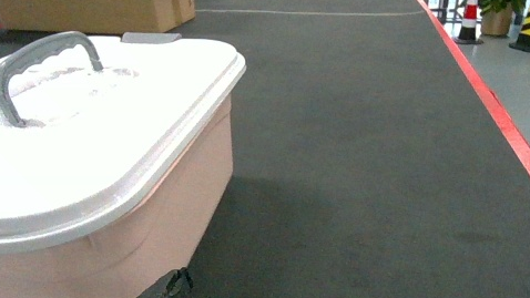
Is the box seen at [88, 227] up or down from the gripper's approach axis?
down
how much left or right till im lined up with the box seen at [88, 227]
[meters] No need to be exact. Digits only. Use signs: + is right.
-0.14
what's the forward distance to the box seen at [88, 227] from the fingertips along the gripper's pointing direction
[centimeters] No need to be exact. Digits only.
11
